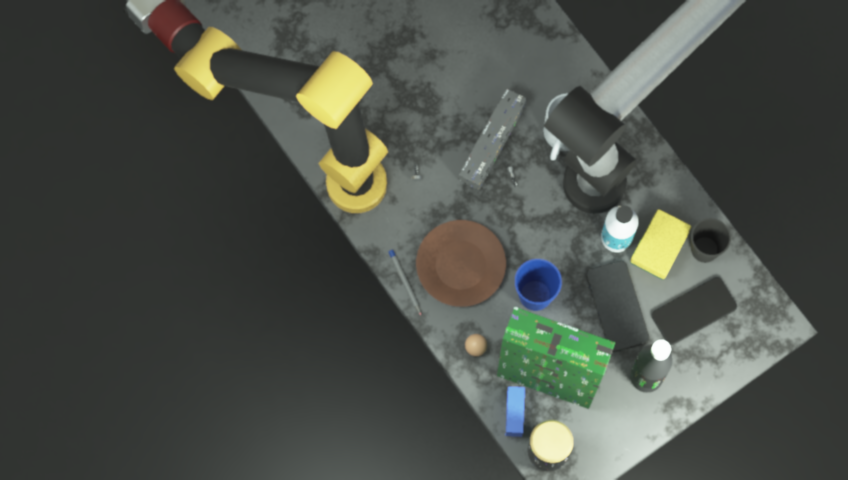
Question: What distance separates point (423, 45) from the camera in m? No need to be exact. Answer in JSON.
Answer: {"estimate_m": 3.6}

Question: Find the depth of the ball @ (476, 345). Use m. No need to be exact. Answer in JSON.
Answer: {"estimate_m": 3.4}

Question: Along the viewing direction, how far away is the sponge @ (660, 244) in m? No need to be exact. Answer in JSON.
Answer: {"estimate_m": 3.4}

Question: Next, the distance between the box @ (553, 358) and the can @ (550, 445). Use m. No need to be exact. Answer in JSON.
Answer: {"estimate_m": 0.2}

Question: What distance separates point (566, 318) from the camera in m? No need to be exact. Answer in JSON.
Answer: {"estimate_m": 3.4}

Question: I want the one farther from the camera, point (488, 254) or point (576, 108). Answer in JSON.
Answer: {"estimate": "point (488, 254)"}

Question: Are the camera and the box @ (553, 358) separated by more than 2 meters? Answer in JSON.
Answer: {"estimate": true}

